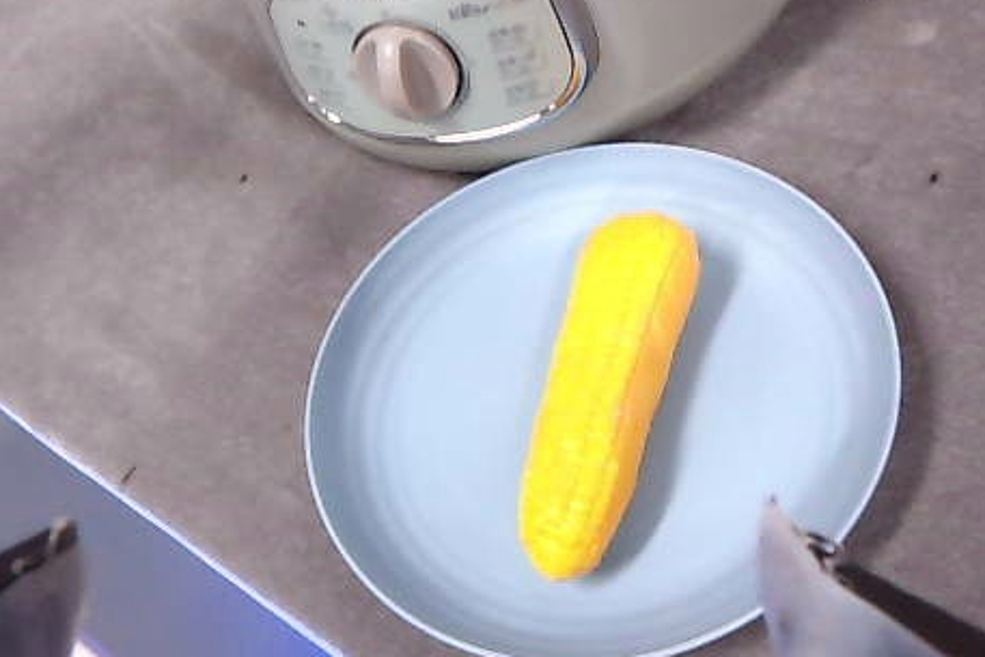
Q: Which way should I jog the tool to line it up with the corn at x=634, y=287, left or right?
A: right
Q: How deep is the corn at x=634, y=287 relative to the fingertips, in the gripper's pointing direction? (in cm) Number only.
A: 19.5
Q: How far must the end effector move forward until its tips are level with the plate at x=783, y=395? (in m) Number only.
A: 0.183
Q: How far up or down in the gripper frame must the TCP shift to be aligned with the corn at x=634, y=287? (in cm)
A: 2.2 down
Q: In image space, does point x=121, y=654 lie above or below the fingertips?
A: below
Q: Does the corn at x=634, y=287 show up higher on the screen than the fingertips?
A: yes
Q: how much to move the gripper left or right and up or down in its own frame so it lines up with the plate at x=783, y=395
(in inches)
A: 4.7 right, 2.2 down
